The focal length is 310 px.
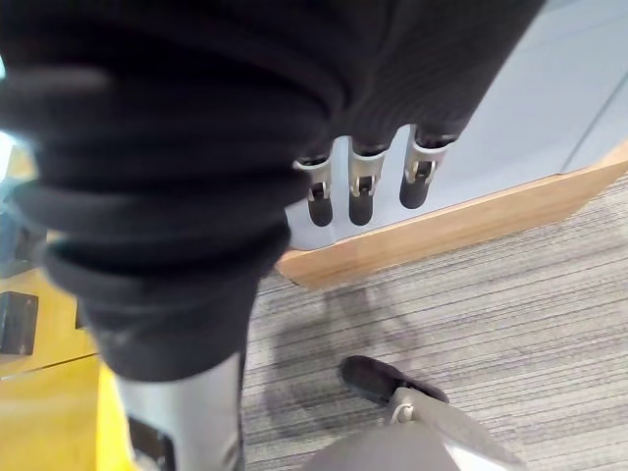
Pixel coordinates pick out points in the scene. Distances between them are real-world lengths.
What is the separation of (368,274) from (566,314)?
32.8cm

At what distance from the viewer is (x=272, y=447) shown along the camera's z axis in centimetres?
55.5

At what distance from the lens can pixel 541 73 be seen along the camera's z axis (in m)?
0.23

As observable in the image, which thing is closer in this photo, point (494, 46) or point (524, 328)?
point (494, 46)

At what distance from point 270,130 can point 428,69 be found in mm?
46

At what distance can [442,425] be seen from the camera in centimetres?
22.8

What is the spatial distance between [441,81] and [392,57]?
0.81 inches

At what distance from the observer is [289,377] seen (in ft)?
1.89

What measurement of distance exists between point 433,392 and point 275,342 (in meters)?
0.28

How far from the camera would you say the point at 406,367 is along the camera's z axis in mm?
531

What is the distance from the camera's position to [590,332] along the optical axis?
50.0 centimetres

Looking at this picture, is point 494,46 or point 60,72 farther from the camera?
point 494,46

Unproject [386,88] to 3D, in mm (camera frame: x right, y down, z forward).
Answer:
(22, -42, 80)

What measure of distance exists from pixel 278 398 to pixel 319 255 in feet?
0.96

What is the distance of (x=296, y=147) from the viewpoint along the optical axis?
67mm

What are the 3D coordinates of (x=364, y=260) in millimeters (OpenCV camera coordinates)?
(110, 15, 523)

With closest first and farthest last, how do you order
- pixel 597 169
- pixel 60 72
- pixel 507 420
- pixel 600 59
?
pixel 60 72
pixel 600 59
pixel 597 169
pixel 507 420

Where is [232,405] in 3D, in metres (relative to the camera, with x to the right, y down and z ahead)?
(-0.018, 0.041, 0.083)

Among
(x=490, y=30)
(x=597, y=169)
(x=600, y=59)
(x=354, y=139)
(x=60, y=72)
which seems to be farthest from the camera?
(x=597, y=169)

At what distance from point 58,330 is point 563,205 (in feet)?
2.63

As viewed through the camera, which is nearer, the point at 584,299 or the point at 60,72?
the point at 60,72

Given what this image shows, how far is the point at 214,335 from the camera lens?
0.07 metres

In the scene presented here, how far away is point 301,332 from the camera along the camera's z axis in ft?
1.93
